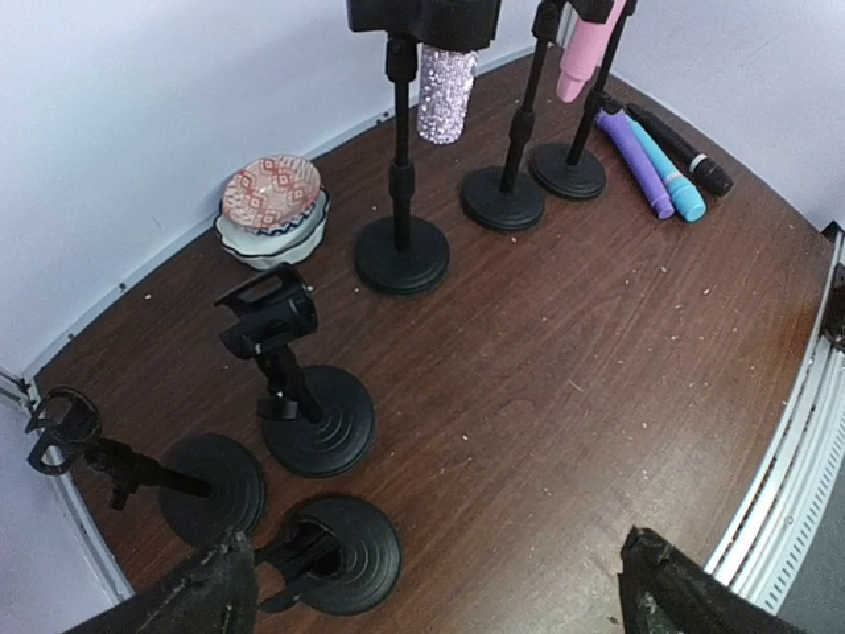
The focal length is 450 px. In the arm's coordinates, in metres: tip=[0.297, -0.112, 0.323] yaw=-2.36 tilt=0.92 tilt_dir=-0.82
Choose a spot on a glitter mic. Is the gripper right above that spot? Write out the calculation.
Glitter mic: pixel (446, 71)
Where the gripper would land: (426, 553)
Gap right in the picture ~ 0.007 m
Gap up in the picture ~ 0.280 m
Picture right, in the arm's axes = (cos(yaw), sin(yaw)) = (cos(-2.36), sin(-2.36)) = (-0.710, -0.704)
Picture up, in the arm's axes = (-sin(yaw), cos(yaw)) = (0.704, -0.710)
Move = gap right * picture right + gap up * picture up = 0.007 * (-0.710, -0.704) + 0.280 * (0.704, -0.710) = (0.192, -0.204) m
Goal = tip + move = (0.297, -0.112) + (0.192, -0.204) = (0.489, -0.316) m
Length of the move = sqrt(0.192**2 + (-0.204)**2) = 0.280 m
Lined up (within 0.02 m)? 0.280 >= 0.02, so no
